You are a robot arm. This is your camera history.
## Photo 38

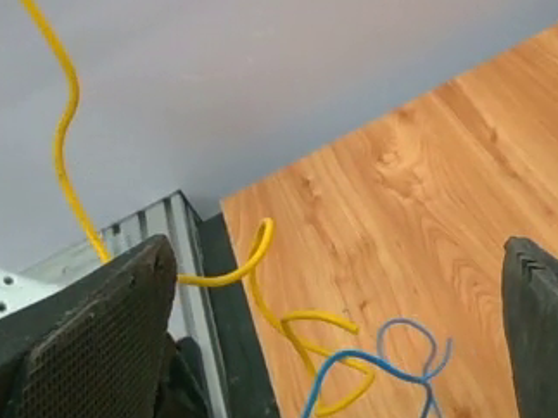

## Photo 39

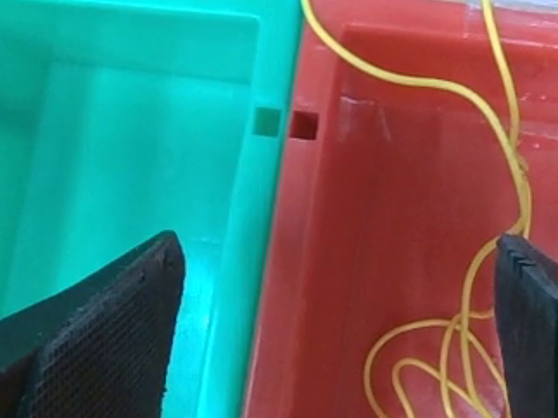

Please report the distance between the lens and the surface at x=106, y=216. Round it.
Looks like 11 inches.
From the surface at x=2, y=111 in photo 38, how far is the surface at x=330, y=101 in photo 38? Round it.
~12 inches
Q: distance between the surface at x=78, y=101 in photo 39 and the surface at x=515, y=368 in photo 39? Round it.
My estimate is 8 inches.
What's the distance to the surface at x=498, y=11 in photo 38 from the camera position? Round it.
Its depth is about 30 inches.
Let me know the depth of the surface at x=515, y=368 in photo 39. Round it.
About 5 inches.
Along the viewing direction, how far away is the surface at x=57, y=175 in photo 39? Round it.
It's about 11 inches away.
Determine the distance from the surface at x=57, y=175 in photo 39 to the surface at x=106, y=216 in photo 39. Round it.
Estimated: 1 inch.
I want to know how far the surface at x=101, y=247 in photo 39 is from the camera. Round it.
Estimated at 11 inches.
